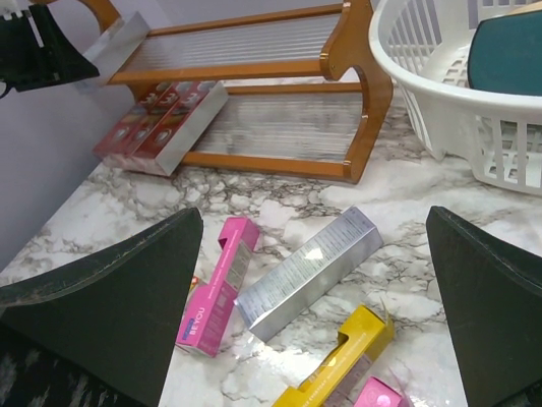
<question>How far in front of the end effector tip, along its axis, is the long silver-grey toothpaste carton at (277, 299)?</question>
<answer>77 mm</answer>
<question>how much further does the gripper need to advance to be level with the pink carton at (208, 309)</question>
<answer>77 mm</answer>
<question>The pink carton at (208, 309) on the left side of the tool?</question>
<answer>Yes</answer>
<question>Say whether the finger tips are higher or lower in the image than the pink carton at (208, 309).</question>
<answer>Higher</answer>
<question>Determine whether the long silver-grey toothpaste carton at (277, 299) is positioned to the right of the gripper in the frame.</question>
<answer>No</answer>
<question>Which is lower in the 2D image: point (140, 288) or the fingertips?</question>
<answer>Point (140, 288)</answer>
